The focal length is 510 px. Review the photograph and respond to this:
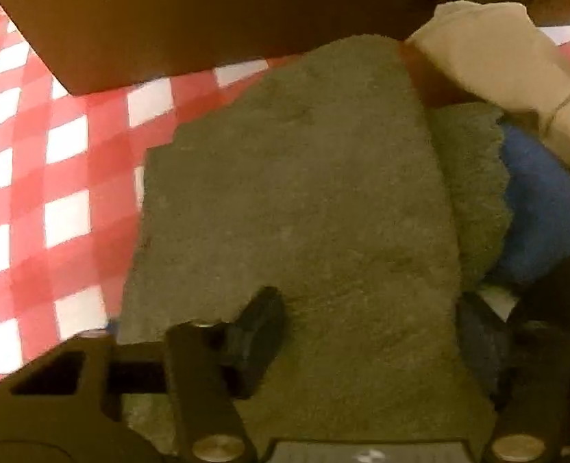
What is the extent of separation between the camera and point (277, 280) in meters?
0.170

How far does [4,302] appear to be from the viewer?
0.241 m

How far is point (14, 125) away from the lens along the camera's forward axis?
0.971 ft

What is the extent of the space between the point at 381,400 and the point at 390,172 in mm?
75

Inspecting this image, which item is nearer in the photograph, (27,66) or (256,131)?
(256,131)

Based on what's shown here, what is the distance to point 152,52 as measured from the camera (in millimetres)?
257

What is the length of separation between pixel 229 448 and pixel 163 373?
33 mm

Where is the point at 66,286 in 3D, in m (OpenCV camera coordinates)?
(-0.108, 0.028, 0.234)

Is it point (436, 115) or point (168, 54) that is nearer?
point (436, 115)

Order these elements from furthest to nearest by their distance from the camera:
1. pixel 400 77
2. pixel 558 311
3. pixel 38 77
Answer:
pixel 38 77 > pixel 400 77 > pixel 558 311

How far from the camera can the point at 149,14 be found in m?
0.232

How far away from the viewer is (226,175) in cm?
19.5

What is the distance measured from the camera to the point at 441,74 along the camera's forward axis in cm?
19.0

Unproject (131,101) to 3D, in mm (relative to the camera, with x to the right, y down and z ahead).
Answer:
(-89, -71, 276)

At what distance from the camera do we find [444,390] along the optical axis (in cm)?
14.6

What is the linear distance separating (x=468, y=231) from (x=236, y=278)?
0.265 feet

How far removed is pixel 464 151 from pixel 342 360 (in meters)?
0.083
